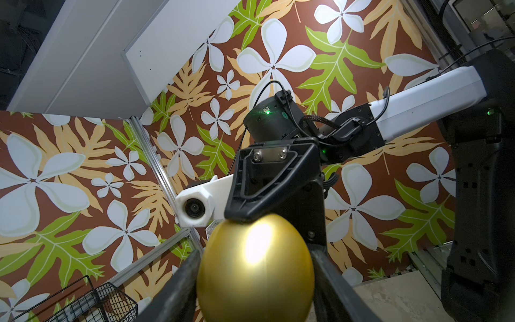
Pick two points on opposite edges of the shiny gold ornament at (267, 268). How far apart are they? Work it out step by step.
Physical size ≈ 5.4 cm
Edge pixels: (199, 268), (313, 268)
Apparent size = 313 - 199 = 114 px
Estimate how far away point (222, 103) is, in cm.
68.8
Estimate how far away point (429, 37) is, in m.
0.452
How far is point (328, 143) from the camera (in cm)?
22.9
